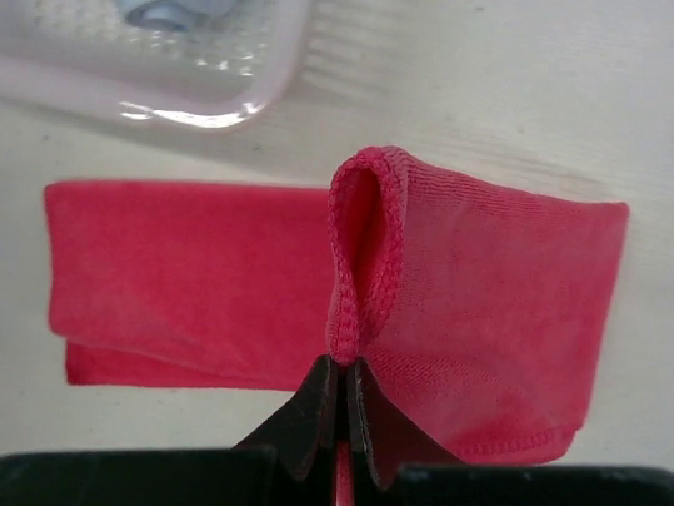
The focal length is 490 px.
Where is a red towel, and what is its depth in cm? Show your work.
Pixel: (189, 257)
Endpoints: (50, 229), (600, 337)
Size in pixels = sqrt((600 - 50)^2 + (337 - 229)^2) = 561 px
True size: about 37.8 cm
Distance from the camera = focal length * true size / size in pixels = 490 * 37.8 / 561 = 33.0 cm
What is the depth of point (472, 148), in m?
0.305
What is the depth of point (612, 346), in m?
0.314
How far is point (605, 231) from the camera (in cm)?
29.5
